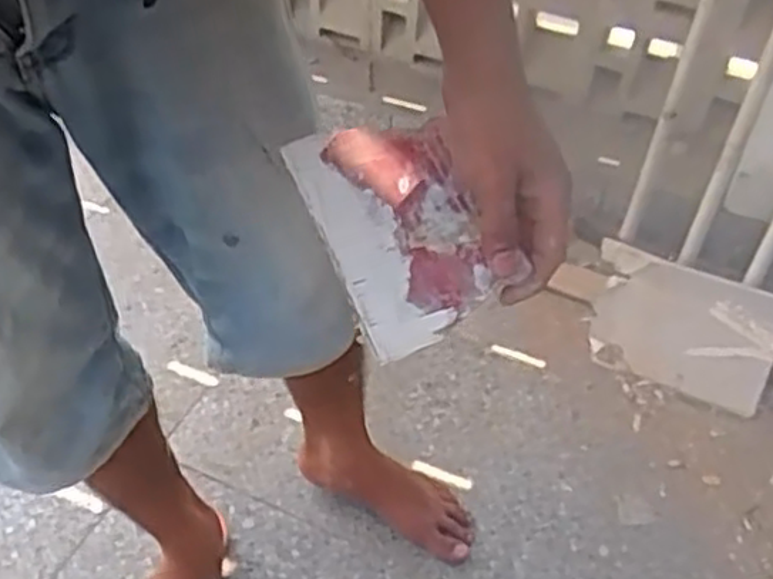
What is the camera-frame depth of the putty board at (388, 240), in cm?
57.6
